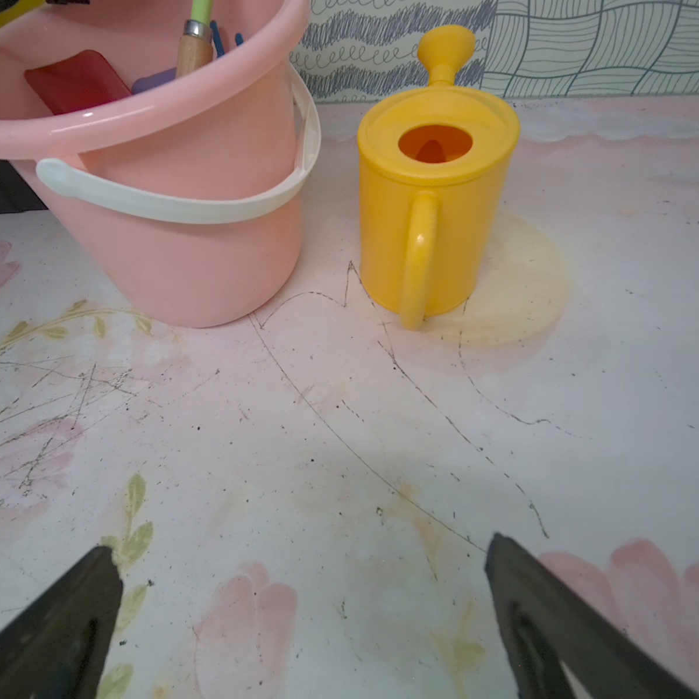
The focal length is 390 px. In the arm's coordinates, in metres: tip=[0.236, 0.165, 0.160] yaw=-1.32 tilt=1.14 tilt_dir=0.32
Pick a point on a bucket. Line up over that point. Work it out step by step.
Bucket: pixel (169, 176)
Spot straight below the gripper: (339, 625)
Error right in the picture ≈ -0.068 m
Error up in the picture ≈ 0.166 m
Picture right, in the arm's axes = (cos(yaw), sin(yaw)) = (cos(-1.32), sin(-1.32)) = (0.248, -0.969)
Picture up, in the arm's axes = (-sin(yaw), cos(yaw)) = (0.969, 0.248)
Move = error right · picture right + error up · picture up = -0.068 · (0.248, -0.969) + 0.166 · (0.969, 0.248) = (0.144, 0.107) m
Target = tip + move = (0.236, 0.165) + (0.144, 0.107) = (0.380, 0.272) m
Distance to move = √(0.144² + 0.107²) = 0.179 m
Lined up to begin with (within 0.02 m)? 0.179 ≥ 0.02, so no
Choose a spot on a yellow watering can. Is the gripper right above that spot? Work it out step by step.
Yellow watering can: pixel (437, 137)
Spot straight below the gripper: (339, 625)
Error right in the picture ≈ 0.082 m
Error up in the picture ≈ 0.226 m
Picture right, in the arm's axes = (cos(yaw), sin(yaw)) = (cos(-1.32), sin(-1.32)) = (0.248, -0.969)
Picture up, in the arm's axes = (-sin(yaw), cos(yaw)) = (0.969, 0.248)
Move = error right · picture right + error up · picture up = 0.082 · (0.248, -0.969) + 0.226 · (0.969, 0.248) = (0.239, -0.023) m
Target = tip + move = (0.236, 0.165) + (0.239, -0.023) = (0.475, 0.142) m
Distance to move = √(0.239² + (-0.023)²) = 0.240 m
Lined up (within 0.02 m)? 0.240 ≥ 0.02, so no
